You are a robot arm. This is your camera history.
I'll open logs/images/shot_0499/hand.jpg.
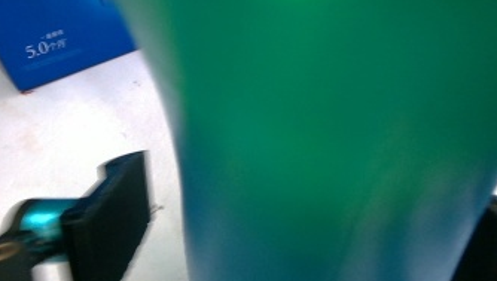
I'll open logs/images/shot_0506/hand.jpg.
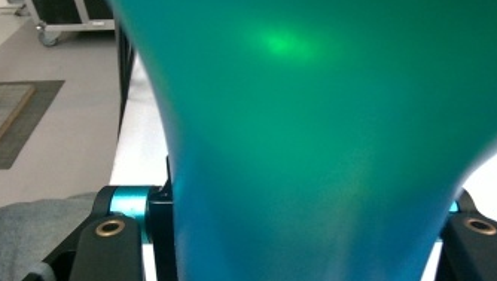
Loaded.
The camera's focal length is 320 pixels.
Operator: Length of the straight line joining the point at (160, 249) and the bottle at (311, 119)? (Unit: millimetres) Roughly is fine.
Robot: 60
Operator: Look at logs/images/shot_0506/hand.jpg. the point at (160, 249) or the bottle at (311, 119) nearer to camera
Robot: bottle at (311, 119)
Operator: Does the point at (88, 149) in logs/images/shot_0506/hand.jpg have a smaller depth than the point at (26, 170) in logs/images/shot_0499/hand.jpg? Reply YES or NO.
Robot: NO.
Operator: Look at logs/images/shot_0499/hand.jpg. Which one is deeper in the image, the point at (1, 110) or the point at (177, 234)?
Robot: point at (1, 110)
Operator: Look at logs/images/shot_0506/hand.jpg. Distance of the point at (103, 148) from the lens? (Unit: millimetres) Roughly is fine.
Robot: 1240
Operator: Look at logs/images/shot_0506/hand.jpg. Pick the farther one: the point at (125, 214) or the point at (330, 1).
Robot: point at (125, 214)
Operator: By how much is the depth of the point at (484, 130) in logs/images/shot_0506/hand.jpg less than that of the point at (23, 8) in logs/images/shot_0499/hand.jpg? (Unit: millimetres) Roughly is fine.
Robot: 199
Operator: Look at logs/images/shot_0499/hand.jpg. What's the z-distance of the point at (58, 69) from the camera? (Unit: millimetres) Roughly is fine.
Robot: 288
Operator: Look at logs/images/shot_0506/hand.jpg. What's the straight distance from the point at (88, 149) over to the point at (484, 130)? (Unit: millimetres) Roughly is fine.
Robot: 1344
